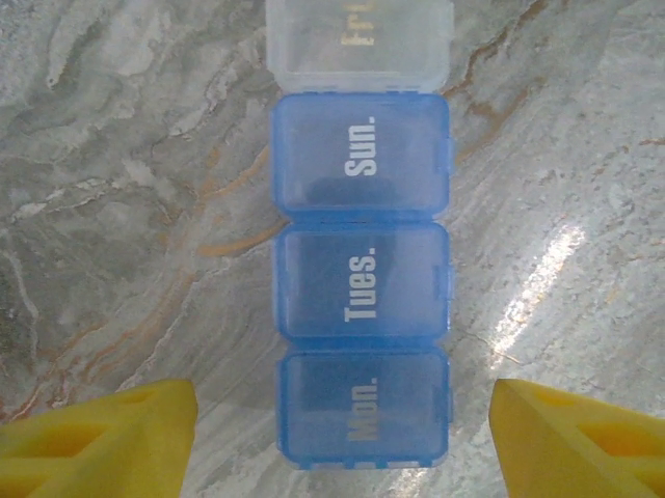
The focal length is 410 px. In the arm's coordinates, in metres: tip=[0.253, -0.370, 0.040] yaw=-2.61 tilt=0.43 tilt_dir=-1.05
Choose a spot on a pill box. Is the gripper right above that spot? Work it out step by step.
Pill box: pixel (363, 281)
Where the gripper would land: (343, 399)
Offset right in the image ≈ 0.005 m
Offset up in the image ≈ 0.027 m
Image right, in the arm's axes = (cos(yaw), sin(yaw)) = (cos(-2.61), sin(-2.61)) = (-0.862, -0.507)
Image up, in the arm's axes = (-sin(yaw), cos(yaw)) = (0.507, -0.862)
Move = offset right × image right + offset up × image up = 0.005 × (-0.862, -0.507) + 0.027 × (0.507, -0.862) = (0.009, -0.026) m
Goal = tip + move = (0.253, -0.370) + (0.009, -0.026) = (0.262, -0.396) m
Distance to move = √(0.009² + (-0.026)²) = 0.028 m
Lined up (within 0.02 m)? 0.028 ≥ 0.02, so no
